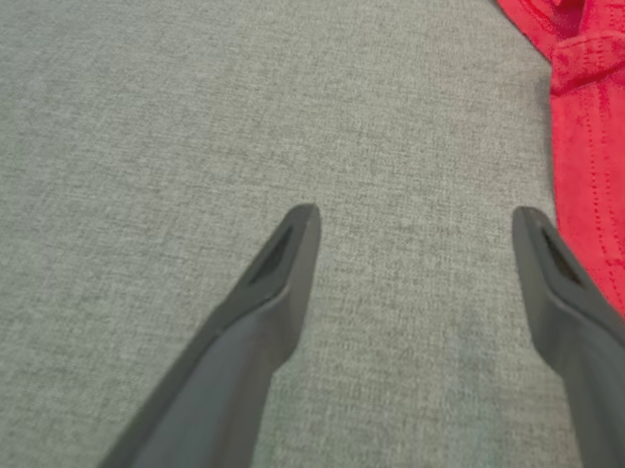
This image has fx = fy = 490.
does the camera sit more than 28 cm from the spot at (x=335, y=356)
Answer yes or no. no
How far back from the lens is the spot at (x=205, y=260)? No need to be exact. The camera is 14 cm from the spot at (x=205, y=260).
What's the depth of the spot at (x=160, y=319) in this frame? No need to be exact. Looks like 13 cm.
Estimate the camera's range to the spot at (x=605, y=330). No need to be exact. Roughly 7 cm from the viewpoint.
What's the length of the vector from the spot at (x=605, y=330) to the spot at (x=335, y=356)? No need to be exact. About 7 cm, straight-line.
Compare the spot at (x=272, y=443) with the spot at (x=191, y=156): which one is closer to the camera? The spot at (x=272, y=443), I think.
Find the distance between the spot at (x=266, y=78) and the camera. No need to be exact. Maybe 19 cm.
